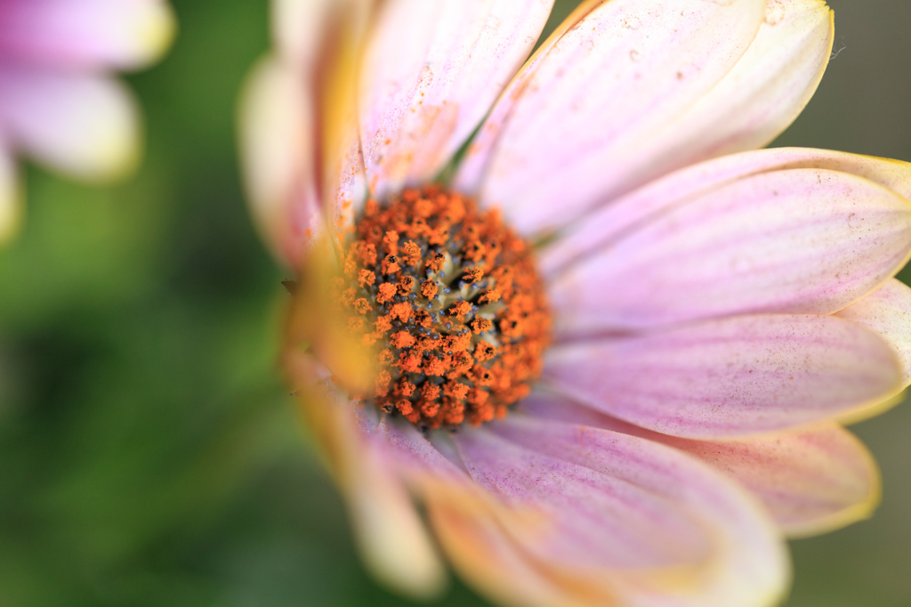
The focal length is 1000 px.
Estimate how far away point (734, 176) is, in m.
0.054
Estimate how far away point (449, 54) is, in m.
0.050
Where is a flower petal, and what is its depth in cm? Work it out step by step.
Pixel: (767, 465)
Edge pixels: (524, 403), (879, 496)
Apparent size = √((879 - 524)² + (496 - 403)²) = 367 px
Actual size ≈ 1.8 cm
Depth = focal length · actual size / apparent size = 1000 · 1.8 / 367 = 4.9 cm
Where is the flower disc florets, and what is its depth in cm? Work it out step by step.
Pixel: (444, 309)
Edge pixels: (402, 194), (487, 420)
Apparent size = √((487 - 402)² + (420 - 194)²) = 241 px
Actual size ≈ 1.3 cm
Depth = focal length · actual size / apparent size = 1000 · 1.3 / 241 = 5.4 cm
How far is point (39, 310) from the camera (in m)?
0.071
